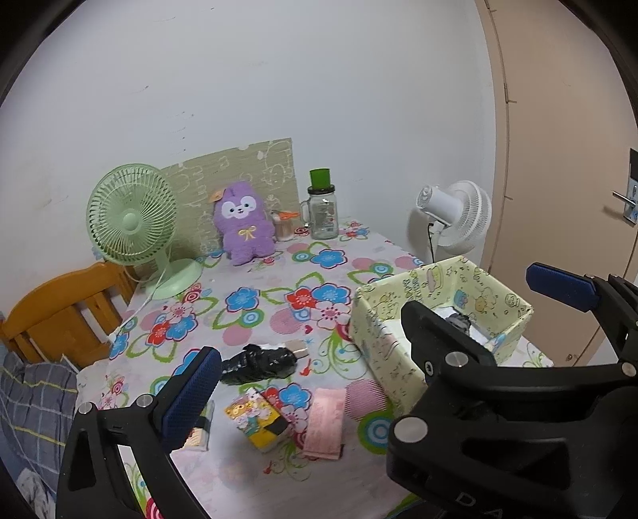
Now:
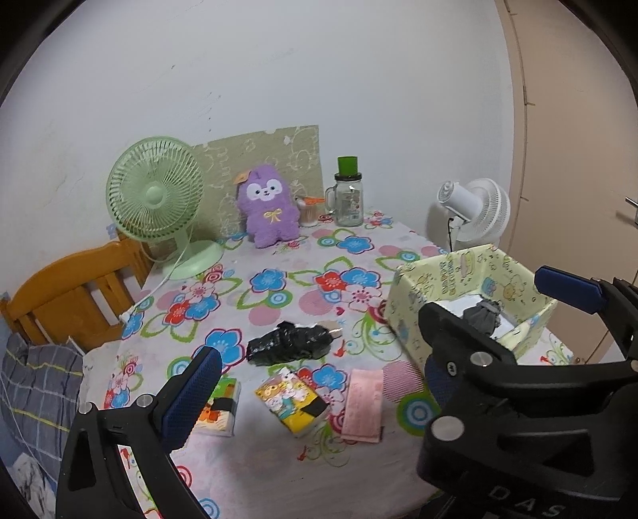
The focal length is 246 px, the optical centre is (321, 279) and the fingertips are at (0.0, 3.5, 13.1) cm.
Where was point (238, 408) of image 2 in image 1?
[211, 425]
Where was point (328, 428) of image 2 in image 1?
[292, 444]
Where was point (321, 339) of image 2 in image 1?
[283, 361]
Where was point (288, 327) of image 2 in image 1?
[254, 349]
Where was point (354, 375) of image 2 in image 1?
[317, 395]
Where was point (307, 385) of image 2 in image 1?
[271, 404]
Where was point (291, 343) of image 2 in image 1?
[257, 365]
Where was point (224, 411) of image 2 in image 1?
[197, 428]
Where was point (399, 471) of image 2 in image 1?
[359, 487]
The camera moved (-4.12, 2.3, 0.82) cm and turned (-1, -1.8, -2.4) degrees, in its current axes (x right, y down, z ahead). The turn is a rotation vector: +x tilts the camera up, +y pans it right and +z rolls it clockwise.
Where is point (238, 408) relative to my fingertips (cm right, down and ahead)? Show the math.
Match in image 1: (211, 425)
Lens distortion: too large to triangulate
Depth by eye ~ 25.2 cm
Right of the camera ~ -10.0 cm
Down from the camera ~ 15.5 cm
From the fingertips = (right, down, depth) - fingertips = (-10.0, 15.5, 25.2) - (0.0, 3.5, 13.1) = (-10.0, 12.0, 12.1) cm
Between the fingers? no
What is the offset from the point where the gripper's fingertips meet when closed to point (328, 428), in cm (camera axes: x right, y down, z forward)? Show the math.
Match in image 1: (292, 444)
Lens distortion: too large to triangulate
Depth by eye ~ 22.9 cm
Right of the camera ~ 0.8 cm
Down from the camera ~ 16.0 cm
From the fingertips = (right, down, depth) - fingertips = (0.8, 16.0, 22.9) - (0.0, 3.5, 13.1) = (0.8, 12.5, 9.8) cm
Between the fingers? no
